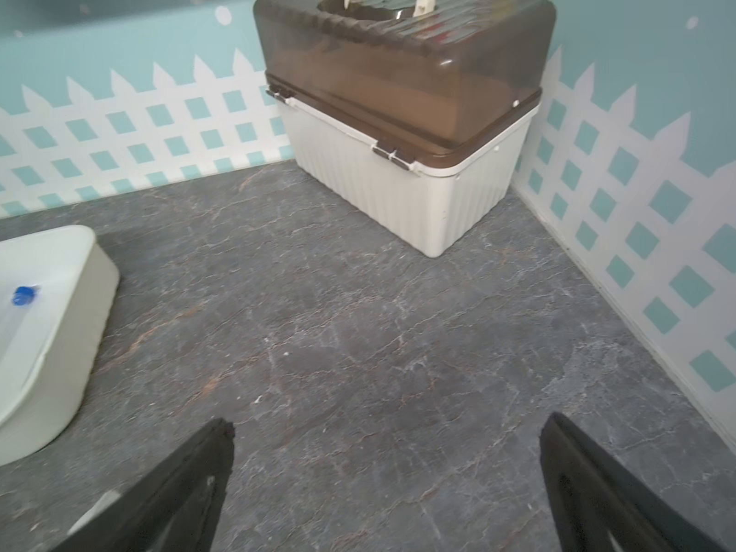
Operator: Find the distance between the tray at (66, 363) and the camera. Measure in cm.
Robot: about 30.4 cm
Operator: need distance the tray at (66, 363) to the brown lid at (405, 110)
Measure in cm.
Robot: about 38.7 cm
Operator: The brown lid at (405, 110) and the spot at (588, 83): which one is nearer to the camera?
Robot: the brown lid at (405, 110)
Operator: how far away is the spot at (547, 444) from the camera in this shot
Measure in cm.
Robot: about 9.2 cm
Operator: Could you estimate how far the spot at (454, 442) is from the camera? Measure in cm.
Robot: about 26.6 cm
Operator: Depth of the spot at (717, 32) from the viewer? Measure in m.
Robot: about 0.212 m
